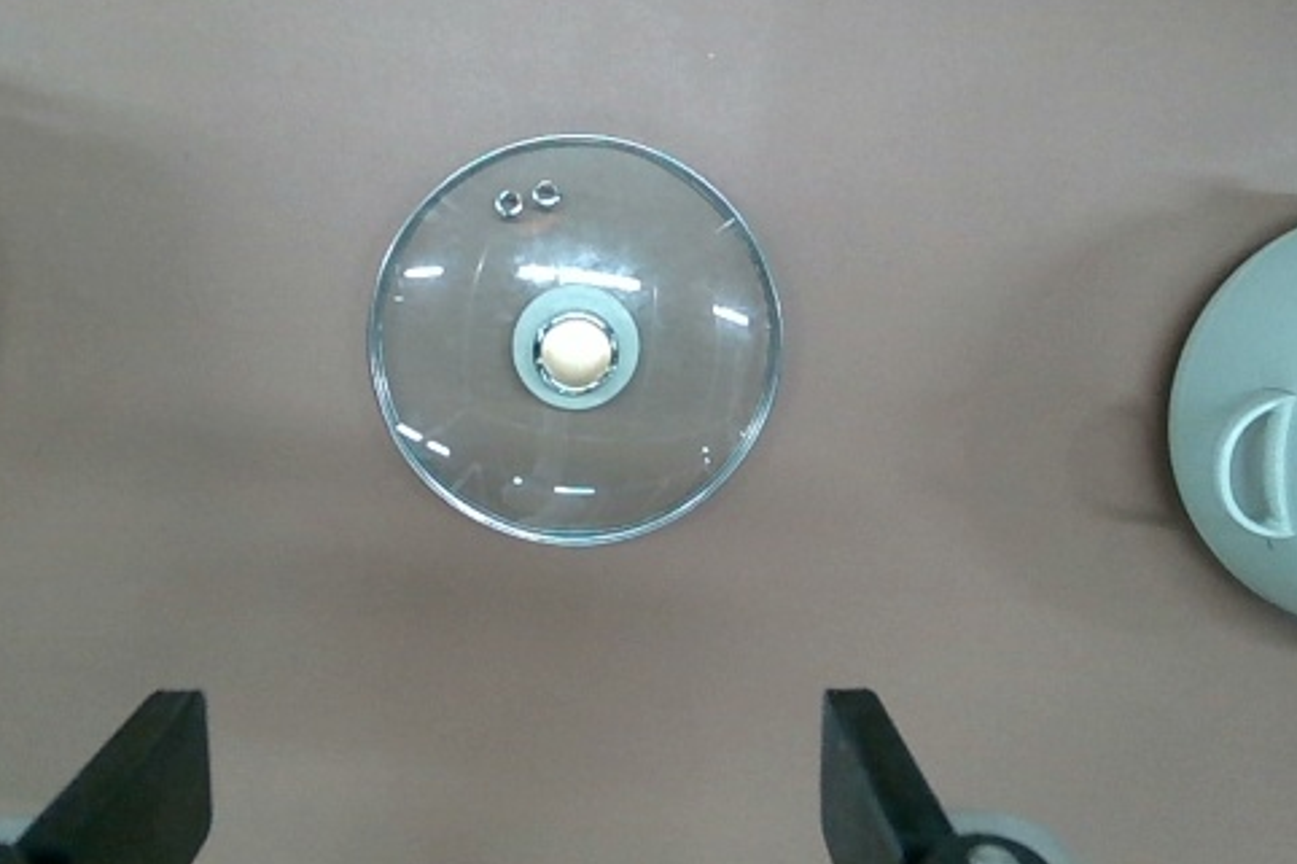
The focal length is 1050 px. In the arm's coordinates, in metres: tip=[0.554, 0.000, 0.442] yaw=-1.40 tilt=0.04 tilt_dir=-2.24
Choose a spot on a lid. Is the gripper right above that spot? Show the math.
Lid: pixel (571, 305)
Going straight down, the gripper lands at: (546, 339)
Error right in the image ~ 0.014 m
Error up in the image ~ 0.018 m
Image right, in the arm's axes = (cos(yaw), sin(yaw)) = (cos(-1.40), sin(-1.40)) = (0.170, -0.985)
Image up, in the arm's axes = (-sin(yaw), cos(yaw)) = (0.985, 0.170)
Move = error right * image right + error up * image up = 0.014 * (0.170, -0.985) + 0.018 * (0.985, 0.170) = (0.020, -0.011) m
Target = tip + move = (0.554, 0.000) + (0.020, -0.011) = (0.574, -0.011) m
Distance to move = sqrt(0.020**2 + (-0.011)**2) = 0.023 m
Lined up (within 0.02 m)? 0.023 >= 0.02, so no
